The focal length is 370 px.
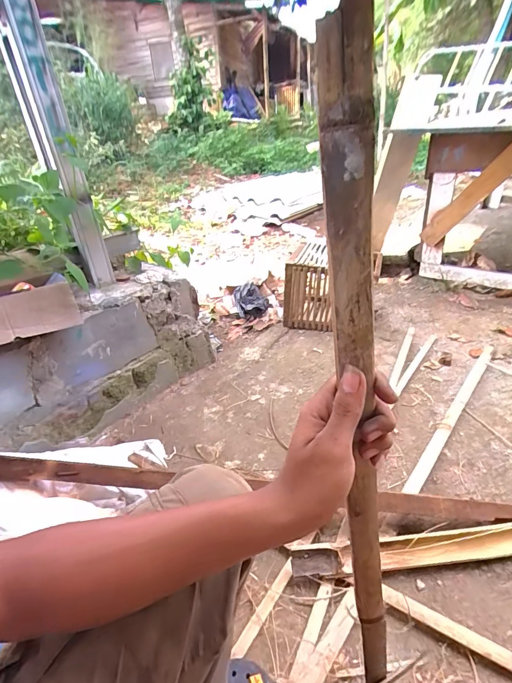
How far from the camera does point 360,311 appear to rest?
0.807 ft

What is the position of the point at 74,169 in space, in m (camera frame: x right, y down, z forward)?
(-0.505, -0.477, 1.031)

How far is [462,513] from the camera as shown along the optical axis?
2.528 ft

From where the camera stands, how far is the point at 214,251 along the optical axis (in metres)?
2.360

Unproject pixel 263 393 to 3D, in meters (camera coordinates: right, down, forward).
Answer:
(0.026, 0.180, 1.278)

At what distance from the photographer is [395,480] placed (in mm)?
936

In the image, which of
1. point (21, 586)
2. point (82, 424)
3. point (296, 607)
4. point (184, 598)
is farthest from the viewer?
point (82, 424)

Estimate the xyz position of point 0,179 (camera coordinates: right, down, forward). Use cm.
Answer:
(-80.9, -51.3, 117.3)

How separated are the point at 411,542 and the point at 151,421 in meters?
0.787

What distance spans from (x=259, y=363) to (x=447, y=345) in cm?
74.2

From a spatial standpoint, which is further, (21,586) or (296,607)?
(296,607)

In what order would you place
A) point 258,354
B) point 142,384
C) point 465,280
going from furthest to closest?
point 465,280 > point 258,354 > point 142,384

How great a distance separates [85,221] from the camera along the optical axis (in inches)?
44.54

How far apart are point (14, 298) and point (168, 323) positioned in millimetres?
457

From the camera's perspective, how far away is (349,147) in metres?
0.201

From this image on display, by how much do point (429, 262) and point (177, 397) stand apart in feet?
4.856

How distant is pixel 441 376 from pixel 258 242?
1747 mm

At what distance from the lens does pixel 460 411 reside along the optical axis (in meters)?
1.130

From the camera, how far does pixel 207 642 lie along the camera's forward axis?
341 millimetres

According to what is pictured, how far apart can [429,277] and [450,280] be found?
10.8cm

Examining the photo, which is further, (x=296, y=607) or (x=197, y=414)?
(x=197, y=414)

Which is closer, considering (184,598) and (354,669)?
(184,598)

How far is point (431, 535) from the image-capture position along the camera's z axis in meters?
0.747
